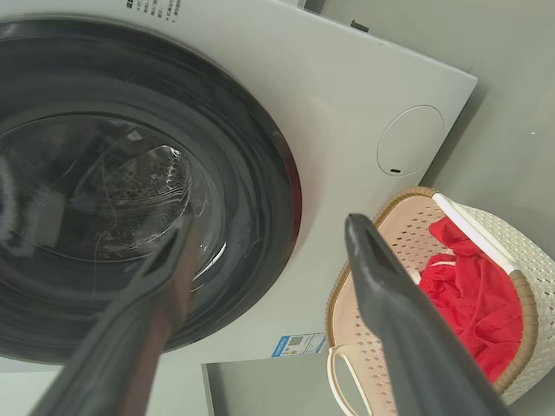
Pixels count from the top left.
Measured from the camera, the spot at pixel x=485, y=82 sits behind the spot at pixel x=344, y=34 by 10.5 centimeters.
Straight-line distance, the spot at pixel x=492, y=84 to the spot at pixel x=485, y=82: 1.4 centimeters.
In camera coordinates, the spot at pixel x=492, y=84 has a depth of 51.1 centimeters.
